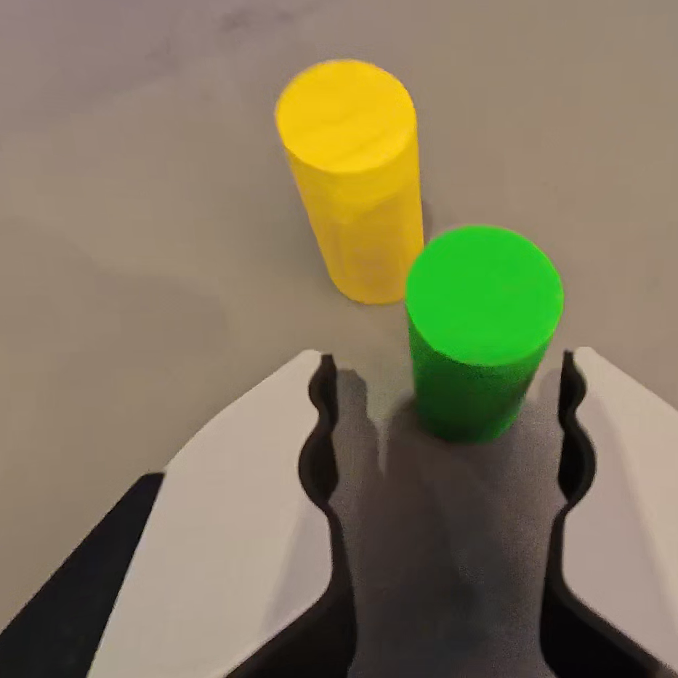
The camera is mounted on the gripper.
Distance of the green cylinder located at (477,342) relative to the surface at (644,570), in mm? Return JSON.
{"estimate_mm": 51}
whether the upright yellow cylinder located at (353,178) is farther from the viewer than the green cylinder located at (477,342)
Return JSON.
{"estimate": true}
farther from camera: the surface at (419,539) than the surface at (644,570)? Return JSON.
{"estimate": true}
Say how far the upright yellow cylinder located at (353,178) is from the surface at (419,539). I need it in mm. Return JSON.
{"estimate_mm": 92}
